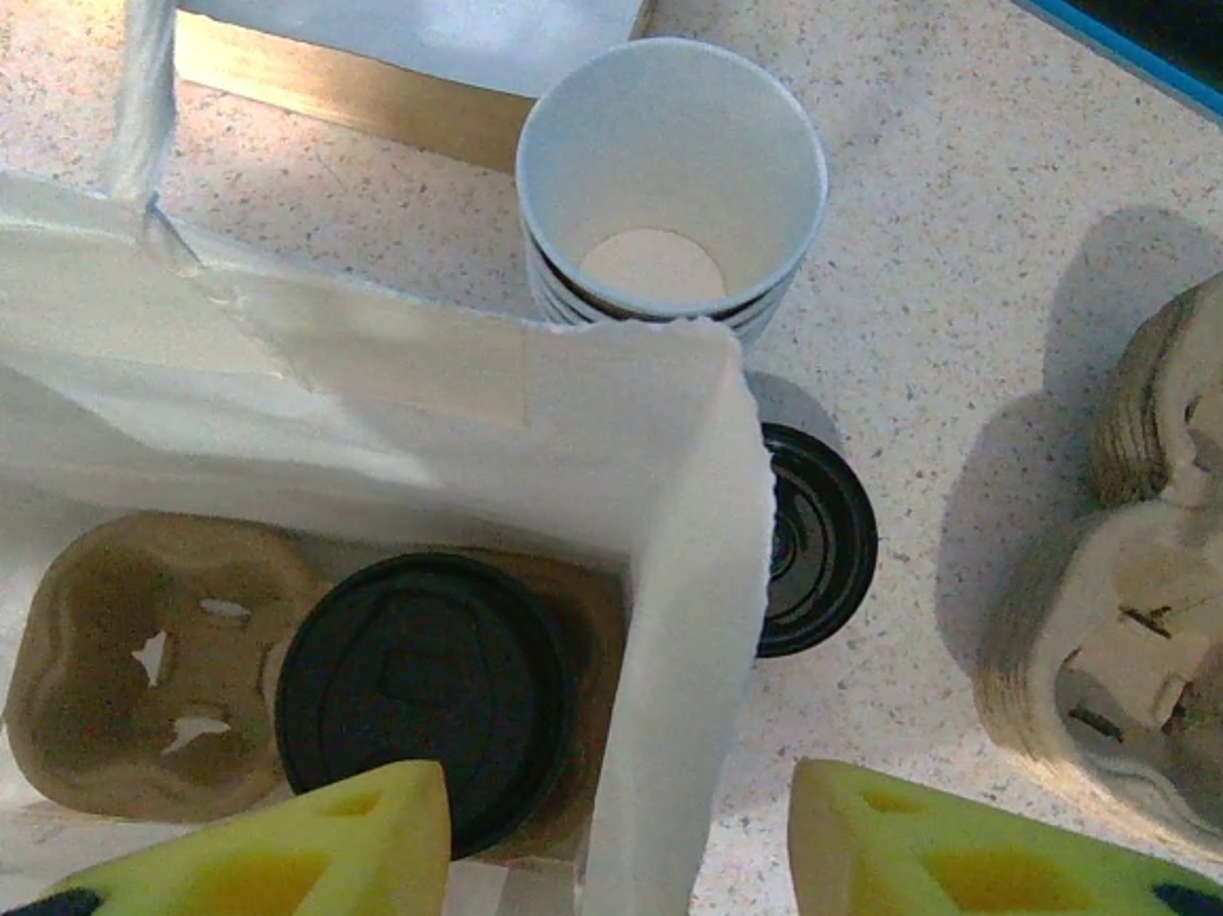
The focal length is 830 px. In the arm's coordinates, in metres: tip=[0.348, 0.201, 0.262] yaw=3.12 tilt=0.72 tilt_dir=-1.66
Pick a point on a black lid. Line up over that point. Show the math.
Black lid: at (426, 656)
Going straight down, the gripper lands at: (581, 739)
Error right in the picture ≈ -0.046 m
Error up in the picture ≈ 0.026 m
Picture right, in the arm's axes = (cos(yaw), sin(yaw)) = (cos(3.12), sin(3.12)) = (-1.000, 0.022)
Picture up, in the arm's axes = (-sin(yaw), cos(yaw)) = (-0.022, -1.000)
Move = error right · picture right + error up · picture up = -0.046 · (-1.000, 0.022) + 0.026 · (-0.022, -1.000) = (0.045, -0.027) m
New position = tip + move = (0.348, 0.201) + (0.045, -0.027) = (0.393, 0.174) m
Distance to move = √(0.045² + (-0.027)²) = 0.052 m
Lined up before moving (within 0.02 m)? 0.052 ≥ 0.02, so no
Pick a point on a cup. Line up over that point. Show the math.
Cup: at (671, 168)
Going straight down, the gripper lands at: (581, 739)
Error right in the picture ≈ 0.030 m
Error up in the picture ≈ 0.192 m
Picture right, in the arm's axes = (cos(yaw), sin(yaw)) = (cos(3.12), sin(3.12)) = (-1.000, 0.022)
Picture up, in the arm's axes = (-sin(yaw), cos(yaw)) = (-0.022, -1.000)
Move = error right · picture right + error up · picture up = 0.030 · (-1.000, 0.022) + 0.192 · (-0.022, -1.000) = (-0.034, -0.191) m
New position = tip + move = (0.348, 0.201) + (-0.034, -0.191) = (0.314, 0.010) m
Distance to move = √((-0.034)² + (-0.191)²) = 0.194 m
Lined up before moving (within 0.02 m)? 0.194 ≥ 0.02, so no
